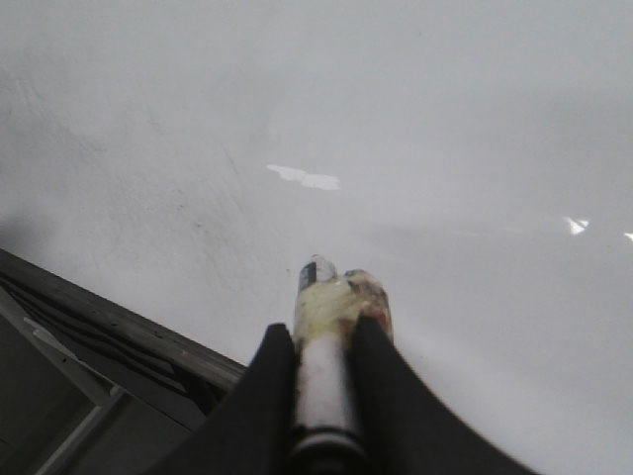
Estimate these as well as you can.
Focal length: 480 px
Input: Where along the depth axis is the spot at (218, 32), counting from the camera?
Options: 29.8 centimetres | 14.4 centimetres
Output: 29.8 centimetres
Input: Tell me if the spot at (586, 450) is beyond 10 centimetres from the camera.
Options: No | Yes
Output: Yes
Input: Where along the depth axis is the spot at (286, 179), counting from the camera?
Options: 27.7 centimetres | 113.1 centimetres | 56.0 centimetres | 13.7 centimetres
Output: 27.7 centimetres
Input: Along the viewing direction, how far away is the spot at (381, 458)?
Options: 9.9 centimetres | 6.8 centimetres
Output: 6.8 centimetres
Input: depth of the spot at (379, 96)
Options: 16.5 centimetres | 24.3 centimetres | 11.2 centimetres
Output: 24.3 centimetres
Input: What is the distance between the camera and the spot at (248, 204)?
Options: 29.3 centimetres | 77.2 centimetres | 18.0 centimetres | 47.5 centimetres
Output: 29.3 centimetres
Input: Tell me the distance between the camera and the spot at (148, 135).
Options: 72.7 centimetres | 156.2 centimetres | 335.9 centimetres | 33.8 centimetres
Output: 33.8 centimetres
